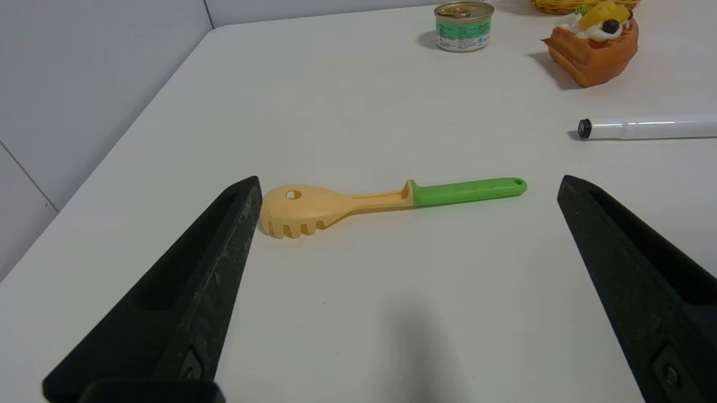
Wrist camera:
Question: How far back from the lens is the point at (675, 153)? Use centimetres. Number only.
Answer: 28.9

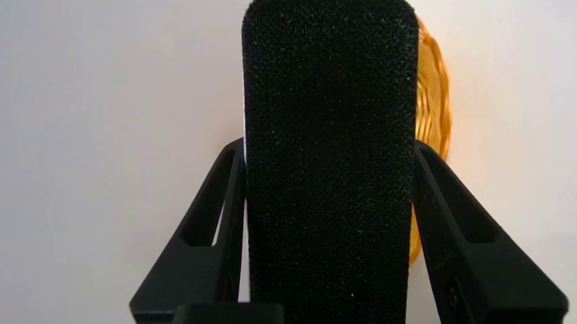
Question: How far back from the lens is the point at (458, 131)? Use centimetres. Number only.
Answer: 21.3

